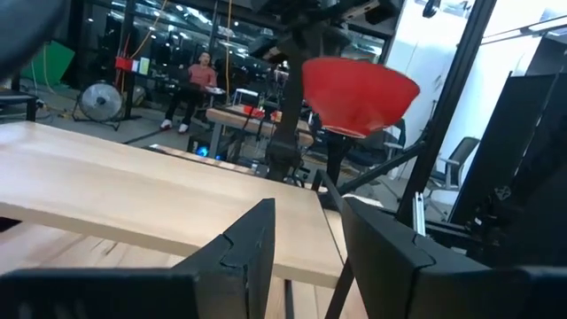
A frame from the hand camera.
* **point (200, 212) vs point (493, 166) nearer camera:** point (200, 212)
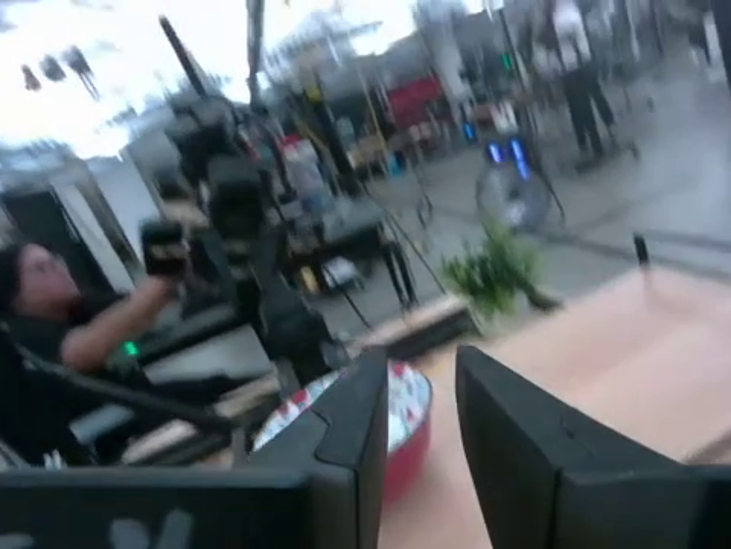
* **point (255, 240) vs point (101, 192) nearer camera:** point (255, 240)
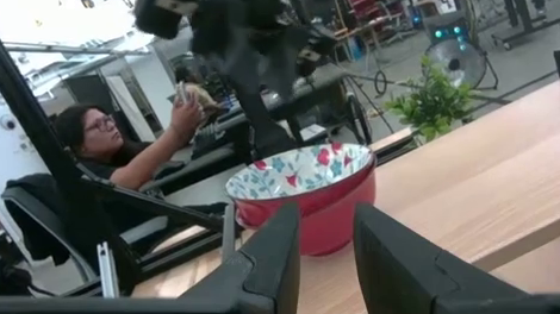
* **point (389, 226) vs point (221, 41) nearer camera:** point (389, 226)
